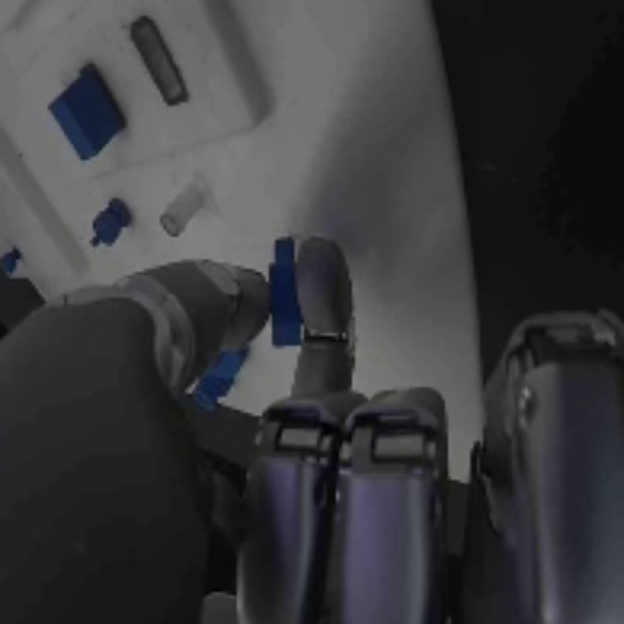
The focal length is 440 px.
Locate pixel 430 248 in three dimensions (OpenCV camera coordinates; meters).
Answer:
(0.036, -0.016, 0.132)

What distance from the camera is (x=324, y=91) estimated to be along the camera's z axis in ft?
0.378

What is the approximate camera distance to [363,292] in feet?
0.523

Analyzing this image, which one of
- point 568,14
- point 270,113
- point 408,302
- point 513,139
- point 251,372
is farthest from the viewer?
point 251,372

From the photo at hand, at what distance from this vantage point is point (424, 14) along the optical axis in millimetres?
91

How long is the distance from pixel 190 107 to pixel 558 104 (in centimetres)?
10.3

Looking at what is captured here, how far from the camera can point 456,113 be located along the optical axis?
0.359ft

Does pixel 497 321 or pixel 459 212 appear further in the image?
pixel 497 321

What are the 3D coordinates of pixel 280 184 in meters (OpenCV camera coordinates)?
(-0.010, -0.034, 0.145)

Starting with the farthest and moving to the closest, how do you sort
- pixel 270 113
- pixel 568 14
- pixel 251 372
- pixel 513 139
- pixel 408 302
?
pixel 251 372 → pixel 408 302 → pixel 270 113 → pixel 513 139 → pixel 568 14

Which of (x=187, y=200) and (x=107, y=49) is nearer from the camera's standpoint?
(x=107, y=49)

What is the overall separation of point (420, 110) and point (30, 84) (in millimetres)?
157

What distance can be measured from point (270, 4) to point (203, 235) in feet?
0.314

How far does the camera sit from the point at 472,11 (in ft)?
0.299

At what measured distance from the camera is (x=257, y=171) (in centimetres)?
14.6

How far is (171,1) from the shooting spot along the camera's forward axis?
104 mm

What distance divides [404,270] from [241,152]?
0.205ft

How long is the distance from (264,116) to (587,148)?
0.088 m

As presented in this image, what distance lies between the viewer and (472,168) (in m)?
0.117

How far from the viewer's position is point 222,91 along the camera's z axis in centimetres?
11.8

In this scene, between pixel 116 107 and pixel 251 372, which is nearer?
pixel 116 107

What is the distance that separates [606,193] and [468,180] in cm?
3.8

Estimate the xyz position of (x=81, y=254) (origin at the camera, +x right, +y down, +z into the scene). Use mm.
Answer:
(-147, -32, 255)
